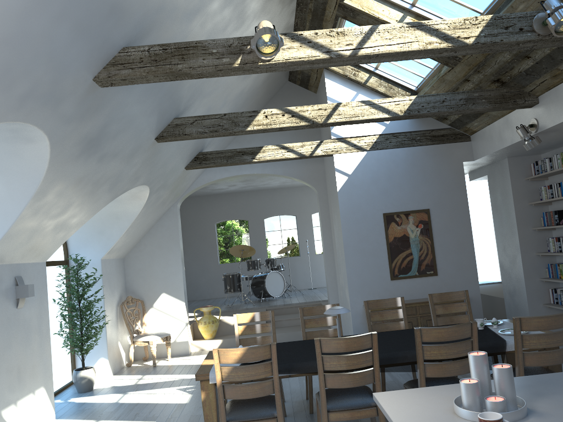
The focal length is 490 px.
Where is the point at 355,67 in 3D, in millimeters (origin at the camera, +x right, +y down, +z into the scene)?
(1168, -2262, 7699)

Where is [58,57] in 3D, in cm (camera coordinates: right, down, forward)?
(-145, -100, 317)

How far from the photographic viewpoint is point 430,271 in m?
7.56

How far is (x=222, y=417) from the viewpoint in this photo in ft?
11.7

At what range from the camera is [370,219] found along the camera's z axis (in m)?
7.61

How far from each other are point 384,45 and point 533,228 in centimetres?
522

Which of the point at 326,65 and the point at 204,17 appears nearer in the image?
the point at 326,65

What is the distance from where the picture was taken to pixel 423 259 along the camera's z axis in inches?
298

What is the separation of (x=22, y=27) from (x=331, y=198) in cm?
616

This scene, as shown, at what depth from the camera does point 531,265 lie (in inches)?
300

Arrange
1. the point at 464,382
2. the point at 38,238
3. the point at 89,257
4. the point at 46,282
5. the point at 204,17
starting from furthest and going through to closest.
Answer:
the point at 89,257, the point at 46,282, the point at 38,238, the point at 204,17, the point at 464,382

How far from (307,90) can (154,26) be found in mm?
5473

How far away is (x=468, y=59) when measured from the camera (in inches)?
225

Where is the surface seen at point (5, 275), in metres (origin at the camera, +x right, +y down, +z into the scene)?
(-2.72, 0.63, 4.81)

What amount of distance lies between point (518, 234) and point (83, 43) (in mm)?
6833

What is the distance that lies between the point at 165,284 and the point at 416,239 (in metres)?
4.41

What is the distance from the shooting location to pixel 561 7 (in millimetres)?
3589

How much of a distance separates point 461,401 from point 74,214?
4464 millimetres

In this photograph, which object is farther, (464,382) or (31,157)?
(31,157)

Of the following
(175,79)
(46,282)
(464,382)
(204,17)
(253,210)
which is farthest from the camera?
(253,210)

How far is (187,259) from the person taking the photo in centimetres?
1388

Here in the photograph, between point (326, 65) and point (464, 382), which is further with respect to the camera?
point (326, 65)

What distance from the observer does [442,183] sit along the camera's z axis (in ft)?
25.2
